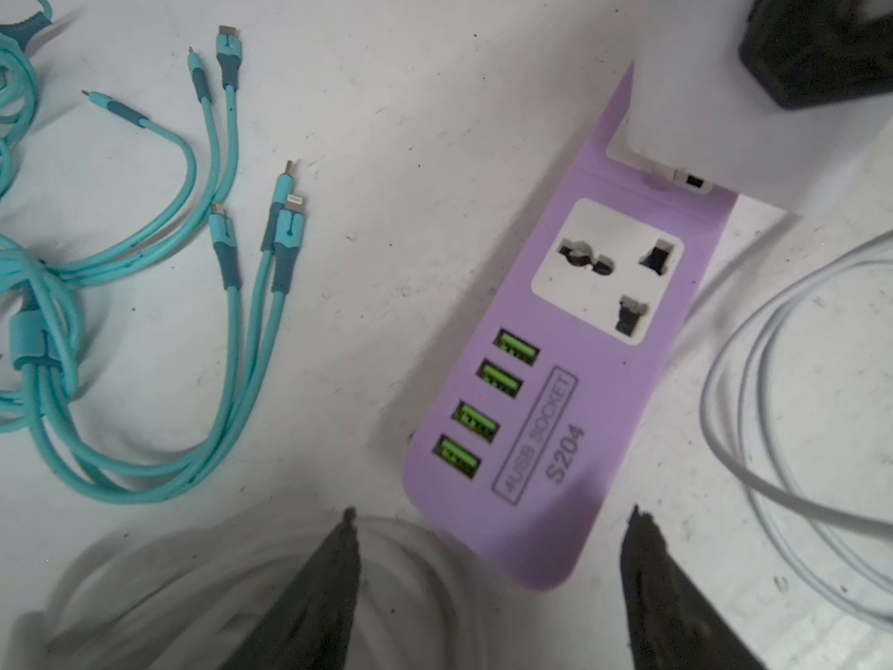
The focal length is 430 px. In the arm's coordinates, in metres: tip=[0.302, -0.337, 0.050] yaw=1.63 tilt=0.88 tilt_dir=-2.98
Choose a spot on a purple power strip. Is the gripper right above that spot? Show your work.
Purple power strip: pixel (518, 510)
Spot straight below the gripper: (486, 540)
Gap right in the picture ≈ 0.008 m
Gap up in the picture ≈ 0.006 m
Picture right, in the arm's axes = (cos(yaw), sin(yaw)) = (cos(1.63), sin(1.63)) = (-0.059, 0.998)
Picture up, in the arm's axes = (-sin(yaw), cos(yaw)) = (-0.998, -0.059)
Move = gap right * picture right + gap up * picture up = 0.008 * (-0.059, 0.998) + 0.006 * (-0.998, -0.059) = (-0.006, 0.008) m
New position = tip + move = (0.302, -0.337) + (-0.006, 0.008) = (0.296, -0.329) m
Length of the move = sqrt((-0.006)^2 + 0.008^2) = 0.010 m
Lined up (within 0.02 m)? 0.010 < 0.02, so yes
